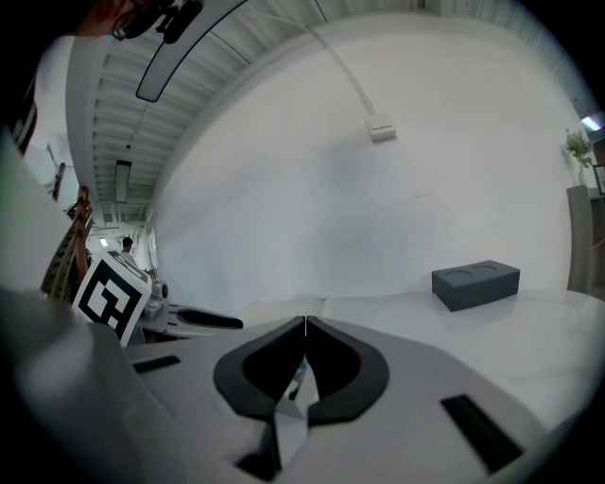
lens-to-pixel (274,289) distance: 648 mm
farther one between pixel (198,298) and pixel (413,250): pixel (198,298)
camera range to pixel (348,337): 70 mm
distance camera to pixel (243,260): 724 mm
